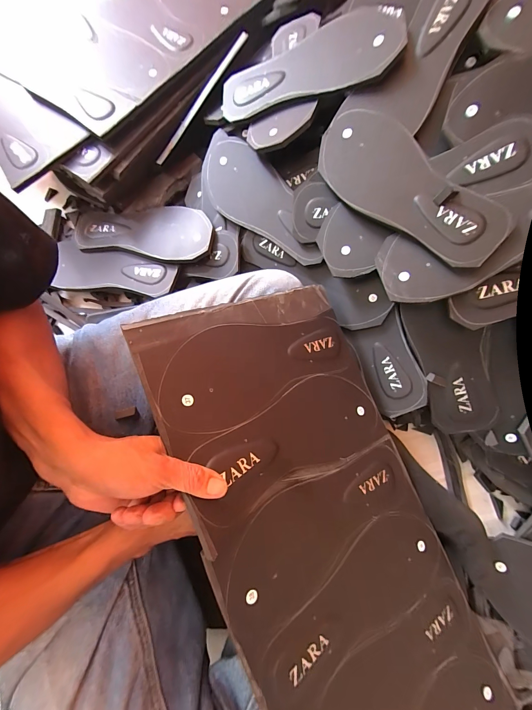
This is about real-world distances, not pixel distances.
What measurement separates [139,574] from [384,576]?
0.877 ft

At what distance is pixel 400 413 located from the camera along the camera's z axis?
391mm

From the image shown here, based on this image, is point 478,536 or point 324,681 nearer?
point 324,681

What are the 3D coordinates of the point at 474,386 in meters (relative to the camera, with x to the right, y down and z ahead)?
(0.265, 0.040, 0.367)

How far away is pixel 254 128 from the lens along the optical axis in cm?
42.5

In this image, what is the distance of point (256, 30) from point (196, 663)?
878 mm

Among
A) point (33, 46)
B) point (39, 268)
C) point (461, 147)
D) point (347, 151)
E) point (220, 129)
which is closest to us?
point (39, 268)

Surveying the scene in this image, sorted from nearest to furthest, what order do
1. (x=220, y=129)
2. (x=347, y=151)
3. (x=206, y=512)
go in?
(x=206, y=512) → (x=347, y=151) → (x=220, y=129)

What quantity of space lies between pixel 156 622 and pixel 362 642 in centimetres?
21.1

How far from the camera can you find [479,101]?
327mm

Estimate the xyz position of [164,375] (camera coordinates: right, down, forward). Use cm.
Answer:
(-9.2, 1.9, 26.3)

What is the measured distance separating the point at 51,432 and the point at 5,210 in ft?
0.599

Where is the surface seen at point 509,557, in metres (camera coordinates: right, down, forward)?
(0.315, 0.262, 0.373)

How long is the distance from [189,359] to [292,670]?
0.293 m

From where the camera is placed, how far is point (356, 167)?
363mm

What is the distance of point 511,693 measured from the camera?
1.139 feet

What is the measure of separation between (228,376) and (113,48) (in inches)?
23.90

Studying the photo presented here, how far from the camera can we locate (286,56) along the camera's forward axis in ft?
1.319

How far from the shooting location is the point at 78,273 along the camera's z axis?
489 mm

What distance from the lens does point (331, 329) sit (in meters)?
0.374

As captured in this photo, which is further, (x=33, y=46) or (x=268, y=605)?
(x=33, y=46)

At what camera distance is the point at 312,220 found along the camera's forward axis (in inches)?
15.83
